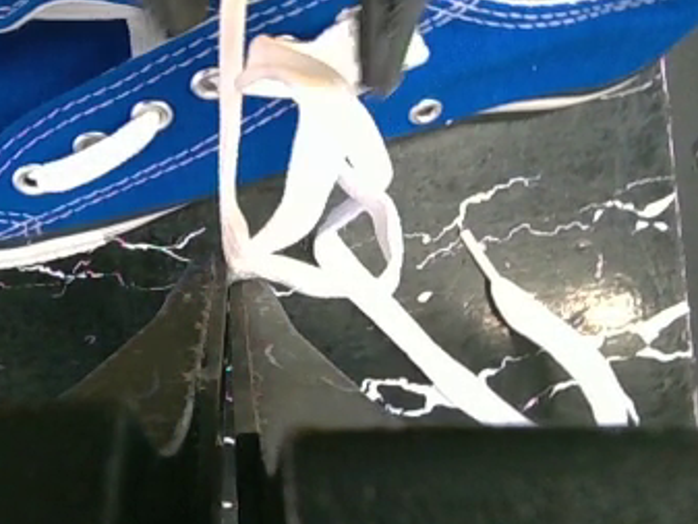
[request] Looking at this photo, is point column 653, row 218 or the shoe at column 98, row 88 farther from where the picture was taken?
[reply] Farther: point column 653, row 218
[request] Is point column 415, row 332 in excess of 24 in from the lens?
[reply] no
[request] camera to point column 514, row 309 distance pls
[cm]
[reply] Approximately 25.3 cm.
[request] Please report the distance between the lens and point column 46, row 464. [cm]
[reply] The depth is 3.3 cm.
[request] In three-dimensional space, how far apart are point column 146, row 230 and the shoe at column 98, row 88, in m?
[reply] Estimated: 0.066 m.
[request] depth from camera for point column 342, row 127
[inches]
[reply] Depth: 6.3 in.
